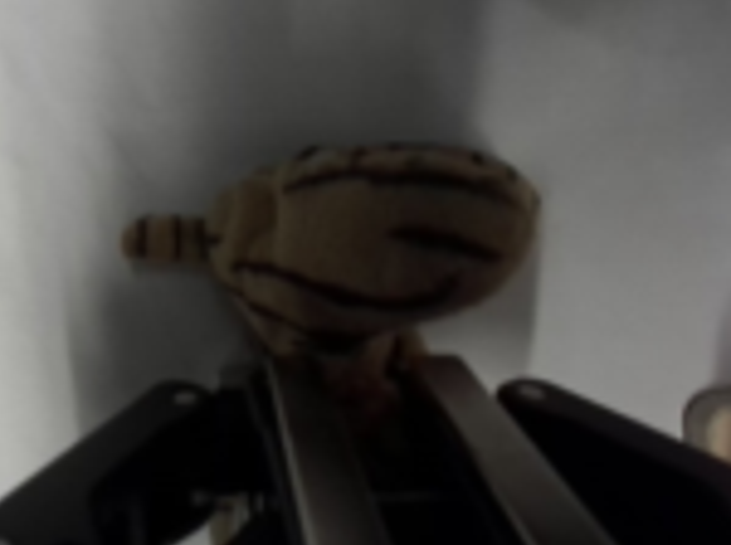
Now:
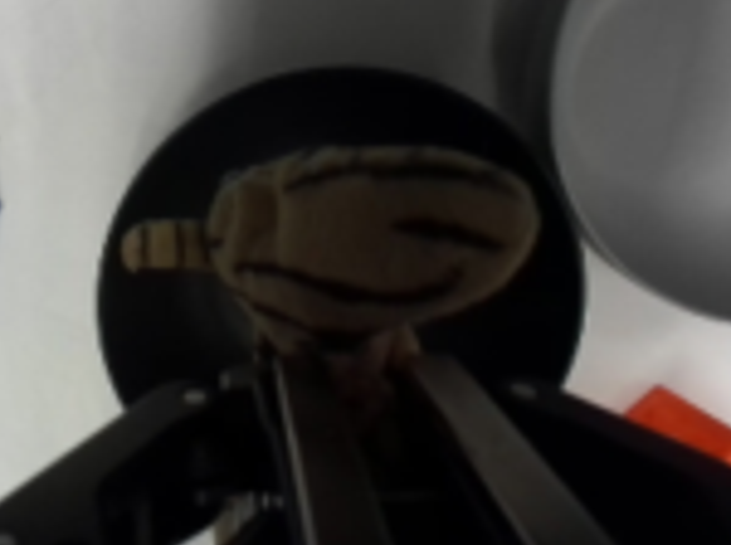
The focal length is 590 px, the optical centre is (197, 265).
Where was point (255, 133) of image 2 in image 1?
out of view
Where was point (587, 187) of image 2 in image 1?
out of view
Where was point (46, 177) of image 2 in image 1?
out of view
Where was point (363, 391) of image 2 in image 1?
on the gripper
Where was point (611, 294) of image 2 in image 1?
out of view
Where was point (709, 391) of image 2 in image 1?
out of view
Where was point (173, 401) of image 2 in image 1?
on the gripper
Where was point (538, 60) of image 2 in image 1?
out of view
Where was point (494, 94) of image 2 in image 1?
out of view
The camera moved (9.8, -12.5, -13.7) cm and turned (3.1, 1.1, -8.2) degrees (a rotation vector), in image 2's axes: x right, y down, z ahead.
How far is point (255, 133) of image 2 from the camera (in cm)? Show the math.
Same point in image 1: out of view, so can't triangulate
Estimated depth ≈ 24.3 cm
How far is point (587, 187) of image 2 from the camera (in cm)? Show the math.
Same point in image 1: out of view, so can't triangulate
Estimated depth ≈ 26.1 cm
